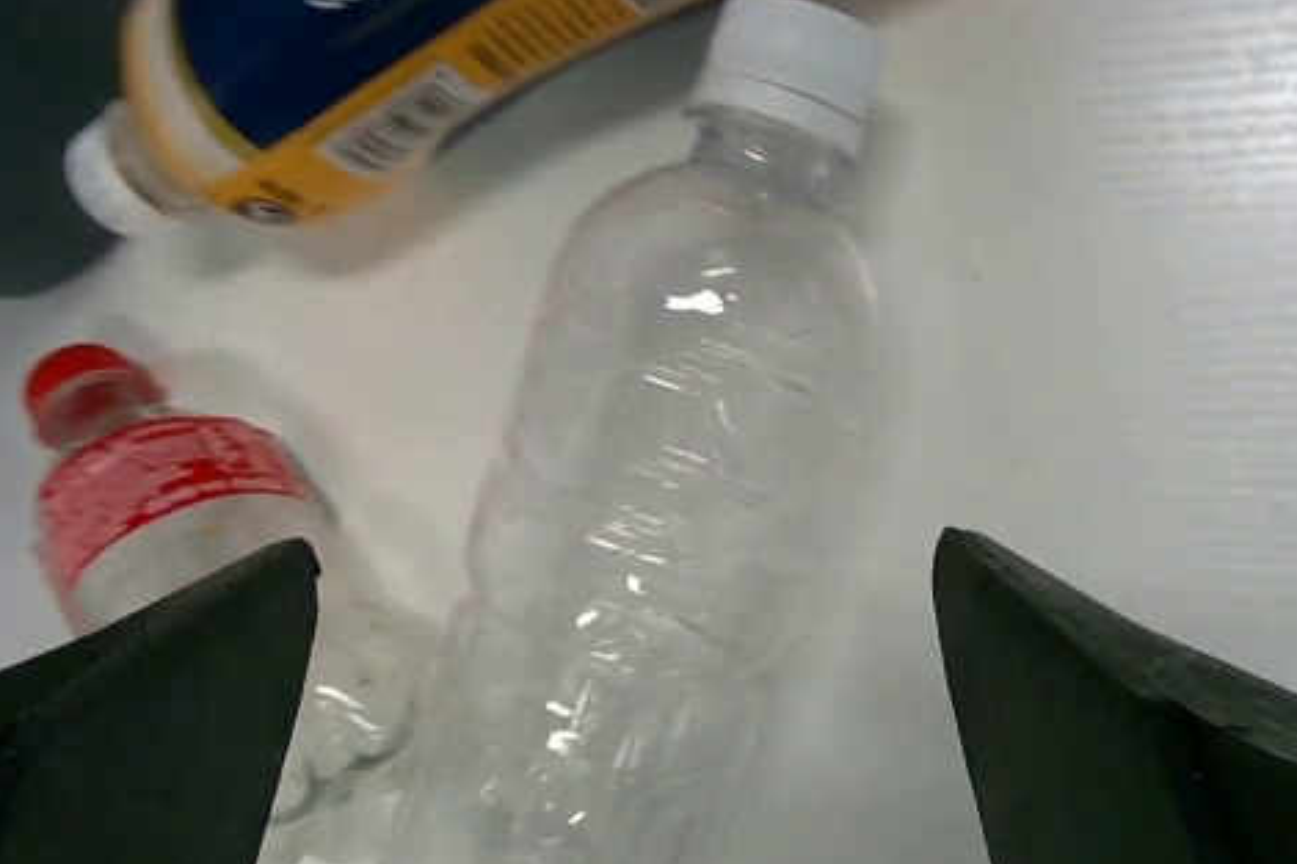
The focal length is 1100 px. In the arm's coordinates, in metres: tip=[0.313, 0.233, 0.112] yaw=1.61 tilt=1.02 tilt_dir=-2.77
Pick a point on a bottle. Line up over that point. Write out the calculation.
Bottle: at (660, 517)
Where the gripper would land: (757, 547)
Gap right in the picture ≈ -0.009 m
Gap up in the picture ≈ 0.005 m
Picture right, in the arm's axes = (cos(yaw), sin(yaw)) = (cos(1.61), sin(1.61)) = (-0.039, 0.999)
Picture up, in the arm's axes = (-sin(yaw), cos(yaw)) = (-0.999, -0.039)
Move = gap right × picture right + gap up × picture up = -0.009 × (-0.039, 0.999) + 0.005 × (-0.999, -0.039) = (-0.005, -0.009) m
Goal = tip + move = (0.313, 0.233) + (-0.005, -0.009) = (0.308, 0.224) m
Length of the move = √((-0.005)² + (-0.009)²) = 0.010 m
Already lined up (within 0.02 m)? 0.010 < 0.02, so yes
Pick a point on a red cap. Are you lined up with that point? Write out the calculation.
Red cap: at (64, 365)
Where the gripper would land: (757, 547)
Gap right in the picture ≈ -0.203 m
Gap up in the picture ≈ 0.045 m
Picture right, in the arm's axes = (cos(yaw), sin(yaw)) = (cos(1.61), sin(1.61)) = (-0.039, 0.999)
Picture up, in the arm's axes = (-sin(yaw), cos(yaw)) = (-0.999, -0.039)
Move = gap right × picture right + gap up × picture up = -0.203 × (-0.039, 0.999) + 0.045 × (-0.999, -0.039) = (-0.037, -0.205) m
Goal = tip + move = (0.313, 0.233) + (-0.037, -0.205) = (0.276, 0.028) m
Length of the move = √((-0.037)² + (-0.205)²) = 0.208 m
Lined up (within 0.02 m)? 0.208 ≥ 0.02, so no
